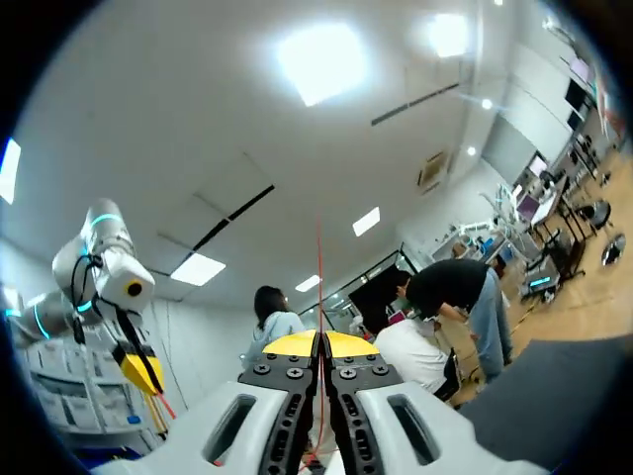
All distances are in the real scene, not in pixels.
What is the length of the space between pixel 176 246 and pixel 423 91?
3.409 metres

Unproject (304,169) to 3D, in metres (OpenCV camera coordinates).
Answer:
(-0.183, -0.753, 2.087)

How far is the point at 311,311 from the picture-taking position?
6.174 metres

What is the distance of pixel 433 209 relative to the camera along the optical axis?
14.823 ft

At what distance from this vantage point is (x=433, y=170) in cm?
354.6

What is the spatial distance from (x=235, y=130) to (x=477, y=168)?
18.905 ft

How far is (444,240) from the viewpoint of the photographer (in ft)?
13.281

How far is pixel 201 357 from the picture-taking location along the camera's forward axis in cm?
236.8

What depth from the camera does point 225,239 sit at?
2.288 m

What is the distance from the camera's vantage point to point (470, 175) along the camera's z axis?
14.038 feet

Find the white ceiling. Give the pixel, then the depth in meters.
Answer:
(197,148), 1.273 meters

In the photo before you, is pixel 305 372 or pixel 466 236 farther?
pixel 466 236

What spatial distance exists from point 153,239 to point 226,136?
4.239 feet

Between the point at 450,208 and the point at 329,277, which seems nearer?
the point at 450,208

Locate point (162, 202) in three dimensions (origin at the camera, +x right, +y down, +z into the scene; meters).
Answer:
(-1.386, -0.344, 1.408)

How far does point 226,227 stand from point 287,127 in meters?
1.253

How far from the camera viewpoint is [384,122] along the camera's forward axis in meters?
2.022
